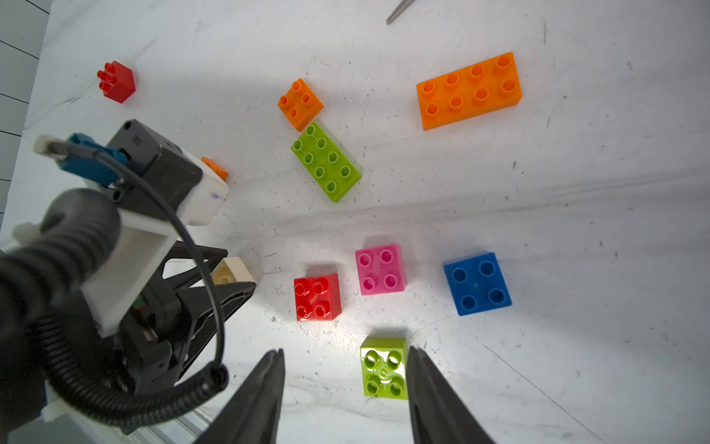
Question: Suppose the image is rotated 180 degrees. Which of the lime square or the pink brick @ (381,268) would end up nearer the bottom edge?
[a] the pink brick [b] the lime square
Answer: a

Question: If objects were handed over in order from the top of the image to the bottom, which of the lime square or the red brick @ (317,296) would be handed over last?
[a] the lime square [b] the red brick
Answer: a

